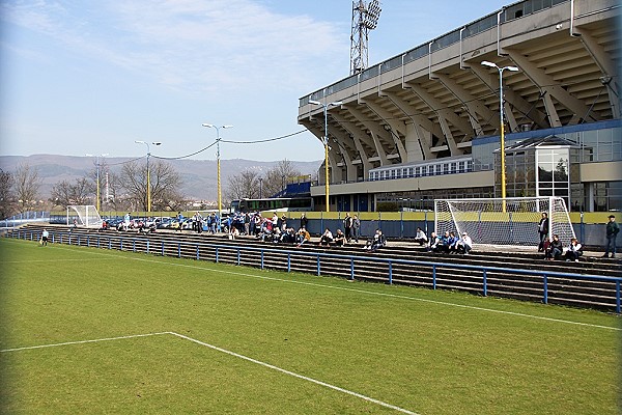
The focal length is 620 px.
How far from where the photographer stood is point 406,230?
109 ft

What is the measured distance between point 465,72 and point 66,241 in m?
36.7

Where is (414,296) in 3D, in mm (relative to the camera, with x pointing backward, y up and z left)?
(-19188, -2741, -3190)

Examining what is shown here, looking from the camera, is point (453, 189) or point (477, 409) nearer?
point (477, 409)

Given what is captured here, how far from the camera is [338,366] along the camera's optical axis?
9859 mm

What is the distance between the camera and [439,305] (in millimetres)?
17047

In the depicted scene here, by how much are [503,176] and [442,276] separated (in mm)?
13104

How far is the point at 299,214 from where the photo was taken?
44469mm

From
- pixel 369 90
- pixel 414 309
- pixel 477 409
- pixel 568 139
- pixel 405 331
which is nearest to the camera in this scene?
pixel 477 409

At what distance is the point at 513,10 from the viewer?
43.8 metres

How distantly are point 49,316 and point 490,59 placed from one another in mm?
40375

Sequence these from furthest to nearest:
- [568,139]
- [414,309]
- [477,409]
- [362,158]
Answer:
1. [362,158]
2. [568,139]
3. [414,309]
4. [477,409]

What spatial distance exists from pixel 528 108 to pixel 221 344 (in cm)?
4506

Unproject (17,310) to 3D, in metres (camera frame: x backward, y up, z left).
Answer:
(-15.58, -2.59, 7.38)

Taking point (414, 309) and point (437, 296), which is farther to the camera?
point (437, 296)

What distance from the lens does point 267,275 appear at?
25.9 m

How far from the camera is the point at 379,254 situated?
1078 inches

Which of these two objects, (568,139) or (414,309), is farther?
(568,139)

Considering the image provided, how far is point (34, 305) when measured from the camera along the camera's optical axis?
16578 millimetres

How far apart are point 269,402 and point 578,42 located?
38902 mm

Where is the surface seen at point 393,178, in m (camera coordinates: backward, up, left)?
(-61.50, 2.83, -8.17)

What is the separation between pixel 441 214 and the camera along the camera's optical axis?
29031 mm

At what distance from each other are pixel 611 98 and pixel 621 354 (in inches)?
1582
